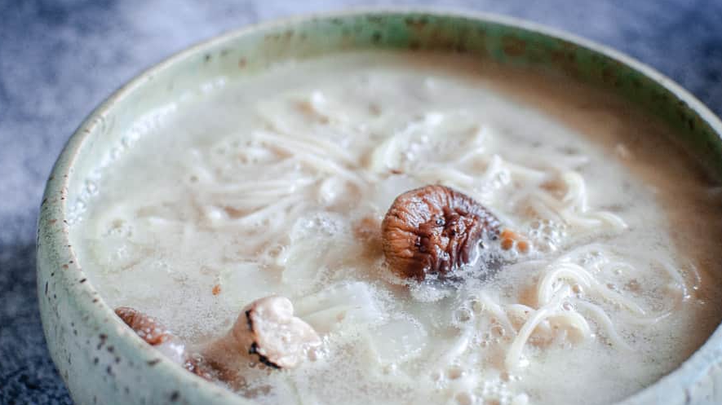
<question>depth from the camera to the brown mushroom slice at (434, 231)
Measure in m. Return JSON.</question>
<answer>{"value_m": 0.308}</answer>
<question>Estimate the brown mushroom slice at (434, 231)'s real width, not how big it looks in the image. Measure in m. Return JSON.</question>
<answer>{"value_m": 0.026}</answer>
